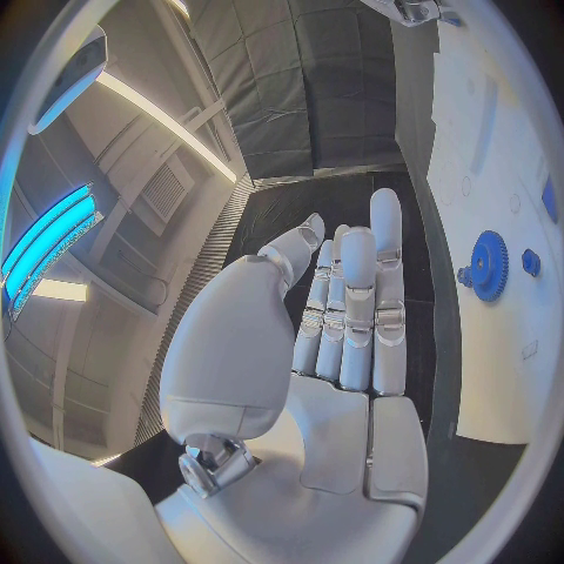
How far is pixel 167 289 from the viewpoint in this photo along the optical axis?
4.503 feet

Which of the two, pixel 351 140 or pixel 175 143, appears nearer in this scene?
pixel 351 140

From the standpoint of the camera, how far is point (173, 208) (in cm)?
140.4

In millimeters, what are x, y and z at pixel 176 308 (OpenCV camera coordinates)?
(-986, 181, 1261)

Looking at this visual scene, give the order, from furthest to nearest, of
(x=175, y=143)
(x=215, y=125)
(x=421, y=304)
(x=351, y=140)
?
(x=215, y=125) → (x=175, y=143) → (x=351, y=140) → (x=421, y=304)

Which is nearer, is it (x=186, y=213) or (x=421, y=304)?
(x=421, y=304)

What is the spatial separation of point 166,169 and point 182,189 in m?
0.263

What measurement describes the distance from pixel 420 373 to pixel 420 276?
14.40 inches

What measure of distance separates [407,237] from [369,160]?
53.1cm

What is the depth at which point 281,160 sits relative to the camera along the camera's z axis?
1.050 metres

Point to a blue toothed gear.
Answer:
[487,264]

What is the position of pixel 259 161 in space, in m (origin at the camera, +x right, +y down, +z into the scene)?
(-0.199, -0.752, 1.089)

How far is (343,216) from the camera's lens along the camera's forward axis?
2.805 feet

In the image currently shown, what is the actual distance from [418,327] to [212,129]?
2773 millimetres

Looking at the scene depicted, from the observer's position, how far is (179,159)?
133.7 centimetres

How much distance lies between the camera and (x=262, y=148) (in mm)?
1010

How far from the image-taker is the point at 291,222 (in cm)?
98.6

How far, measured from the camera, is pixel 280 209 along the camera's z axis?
107.4cm
